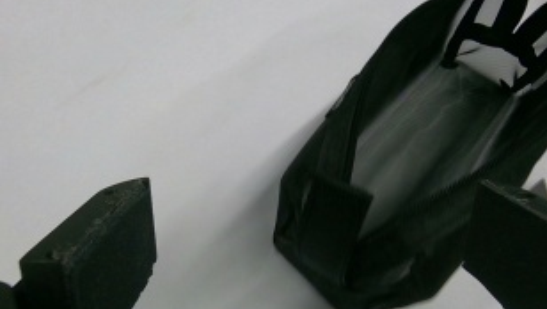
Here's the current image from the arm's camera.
Looking through the camera, the point at (320,301) is about eighteen centimetres away.
The camera sees the point at (144,201) at a depth of nine centimetres.
The camera is separated from the point at (126,201) by eight centimetres.
In this image, the depth of the point at (169,135) is roughly twenty-two centimetres.
The point at (4,87) has a depth from the camera of twenty-three centimetres.
